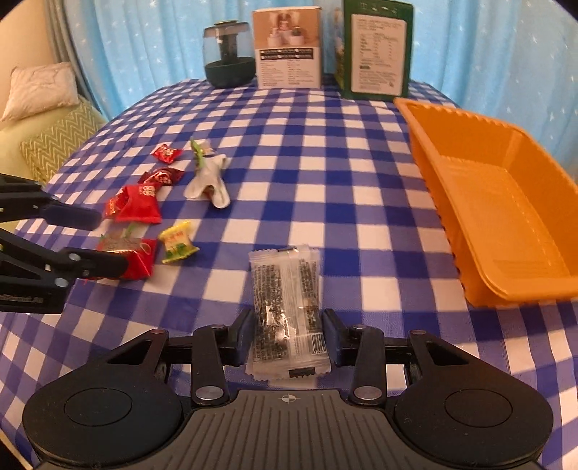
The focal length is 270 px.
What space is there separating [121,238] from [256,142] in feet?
0.69

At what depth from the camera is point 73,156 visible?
0.39m

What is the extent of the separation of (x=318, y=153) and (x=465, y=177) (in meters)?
0.18

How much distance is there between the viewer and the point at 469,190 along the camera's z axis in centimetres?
25.1

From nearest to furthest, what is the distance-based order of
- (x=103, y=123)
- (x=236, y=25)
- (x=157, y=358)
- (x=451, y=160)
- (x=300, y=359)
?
(x=157, y=358)
(x=300, y=359)
(x=451, y=160)
(x=236, y=25)
(x=103, y=123)

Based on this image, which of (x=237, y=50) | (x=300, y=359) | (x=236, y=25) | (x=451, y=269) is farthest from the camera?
(x=237, y=50)

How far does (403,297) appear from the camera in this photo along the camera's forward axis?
0.18 metres

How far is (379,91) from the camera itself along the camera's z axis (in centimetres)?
40.9

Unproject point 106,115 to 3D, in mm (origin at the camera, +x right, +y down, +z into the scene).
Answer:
(-972, -725, 1075)

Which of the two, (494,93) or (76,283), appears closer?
(76,283)

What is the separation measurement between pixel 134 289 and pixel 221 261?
0.08m

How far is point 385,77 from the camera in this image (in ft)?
1.27

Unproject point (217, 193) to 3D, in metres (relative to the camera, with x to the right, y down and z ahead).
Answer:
(-0.064, -0.052, 0.238)

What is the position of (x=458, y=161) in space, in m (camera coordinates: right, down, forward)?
(0.223, -0.117, 0.290)

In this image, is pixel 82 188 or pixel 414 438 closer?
pixel 414 438

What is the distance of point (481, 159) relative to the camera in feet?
0.93

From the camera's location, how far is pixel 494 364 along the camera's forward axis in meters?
0.13

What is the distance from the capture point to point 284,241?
0.22 metres

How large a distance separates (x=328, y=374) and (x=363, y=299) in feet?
0.21

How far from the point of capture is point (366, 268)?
196mm

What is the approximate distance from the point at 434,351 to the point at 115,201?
0.982ft

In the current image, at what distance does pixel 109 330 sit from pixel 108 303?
0.089 ft
